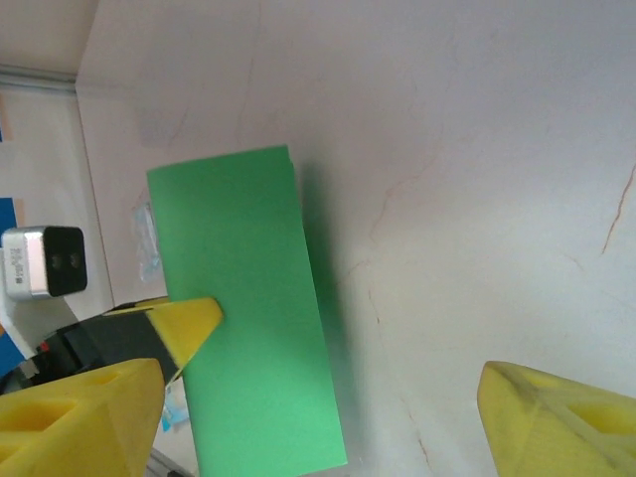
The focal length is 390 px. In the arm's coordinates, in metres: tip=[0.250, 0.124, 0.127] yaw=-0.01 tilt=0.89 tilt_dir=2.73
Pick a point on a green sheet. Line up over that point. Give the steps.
Green sheet: at (259, 387)
Going straight down, the gripper lands at: (520, 290)
Error right in the picture: about -0.116 m
Error up in the picture: about -0.073 m
Picture right, in the arm's axes = (cos(yaw), sin(yaw)) = (cos(-0.01), sin(-0.01)) = (1.000, -0.010)
Picture up, in the arm's axes = (-sin(yaw), cos(yaw)) = (0.010, 1.000)
Move = error right * picture right + error up * picture up = -0.116 * (1.000, -0.010) + (-0.073) * (0.010, 1.000) = (-0.117, -0.072) m
New position = tip + move = (0.250, 0.124) + (-0.117, -0.072) = (0.133, 0.052) m
Distance to move = sqrt((-0.117)^2 + (-0.072)^2) = 0.137 m
Lined up already (within 0.02 m)? 0.137 >= 0.02, so no
